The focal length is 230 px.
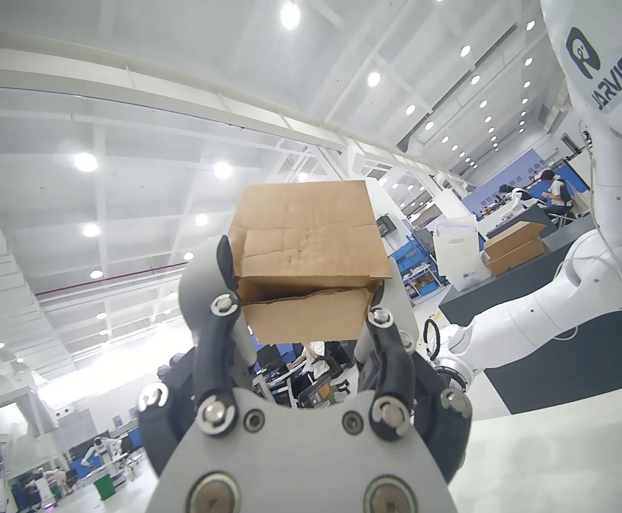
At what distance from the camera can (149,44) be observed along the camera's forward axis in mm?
3611

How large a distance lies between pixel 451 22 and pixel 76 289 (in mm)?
11840

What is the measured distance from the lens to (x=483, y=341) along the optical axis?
43.5 centimetres

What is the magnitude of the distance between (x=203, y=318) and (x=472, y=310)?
4.358ft

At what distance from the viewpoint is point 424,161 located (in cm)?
846.3

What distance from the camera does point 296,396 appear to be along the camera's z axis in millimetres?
3190

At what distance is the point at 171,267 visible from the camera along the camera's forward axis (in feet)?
24.342

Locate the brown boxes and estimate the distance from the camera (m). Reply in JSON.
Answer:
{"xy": [515, 245], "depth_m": 0.986}

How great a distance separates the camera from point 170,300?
774.3 cm

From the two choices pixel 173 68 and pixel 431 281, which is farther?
pixel 431 281

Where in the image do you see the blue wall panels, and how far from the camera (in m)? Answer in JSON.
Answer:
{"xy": [532, 167], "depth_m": 5.883}

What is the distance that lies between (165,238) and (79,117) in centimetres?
347.4

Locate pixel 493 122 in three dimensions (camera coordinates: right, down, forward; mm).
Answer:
(6398, -4631, 7359)

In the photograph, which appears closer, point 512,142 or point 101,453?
point 101,453

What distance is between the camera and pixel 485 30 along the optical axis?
5.373m

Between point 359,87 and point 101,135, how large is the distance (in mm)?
6143

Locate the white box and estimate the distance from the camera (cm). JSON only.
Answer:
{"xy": [459, 258], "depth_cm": 115.8}

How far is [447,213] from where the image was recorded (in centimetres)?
697.2

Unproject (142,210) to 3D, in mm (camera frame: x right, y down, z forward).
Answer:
(-3994, -1223, 5610)

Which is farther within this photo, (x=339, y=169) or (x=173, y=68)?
(x=339, y=169)
